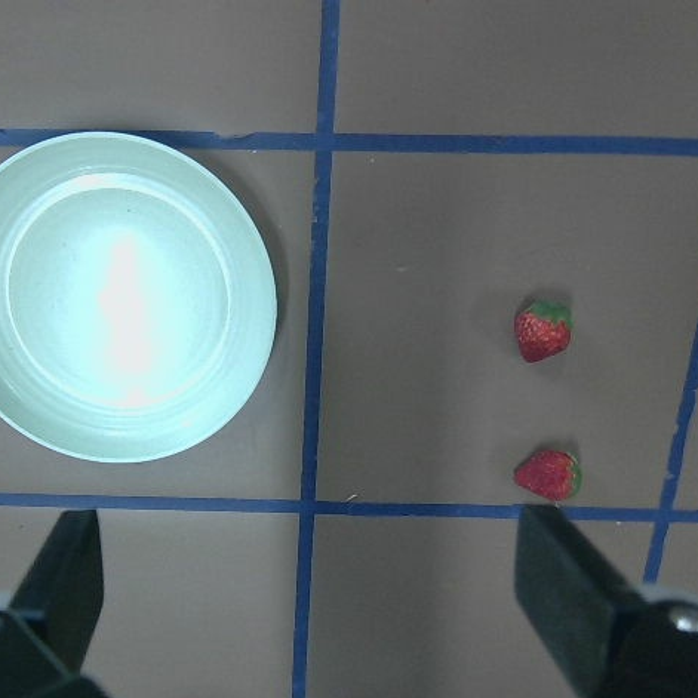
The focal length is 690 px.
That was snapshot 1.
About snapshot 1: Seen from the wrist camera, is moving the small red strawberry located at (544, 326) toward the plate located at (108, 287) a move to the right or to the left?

left

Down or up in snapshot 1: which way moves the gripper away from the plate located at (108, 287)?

down

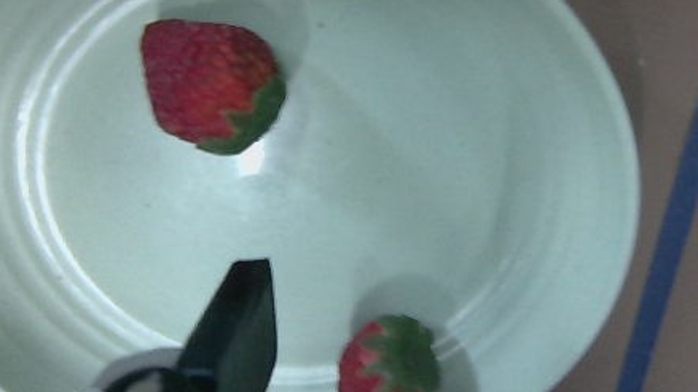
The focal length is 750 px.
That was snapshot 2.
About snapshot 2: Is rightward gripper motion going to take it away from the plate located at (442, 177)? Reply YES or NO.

YES

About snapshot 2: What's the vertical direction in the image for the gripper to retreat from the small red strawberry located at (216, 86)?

down

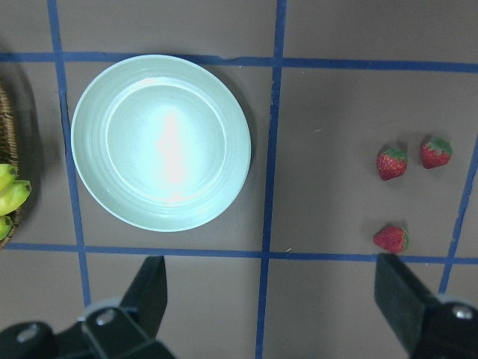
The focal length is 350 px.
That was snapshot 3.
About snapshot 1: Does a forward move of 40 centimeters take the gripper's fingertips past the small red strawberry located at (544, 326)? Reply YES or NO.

YES

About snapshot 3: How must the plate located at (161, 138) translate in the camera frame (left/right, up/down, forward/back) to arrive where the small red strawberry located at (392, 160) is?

right: 25.8 centimeters / down: 2.5 centimeters / back: 1.4 centimeters

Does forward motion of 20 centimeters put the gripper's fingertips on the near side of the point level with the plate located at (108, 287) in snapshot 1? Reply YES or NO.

YES

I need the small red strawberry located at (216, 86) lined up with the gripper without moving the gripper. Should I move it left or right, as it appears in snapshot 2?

right

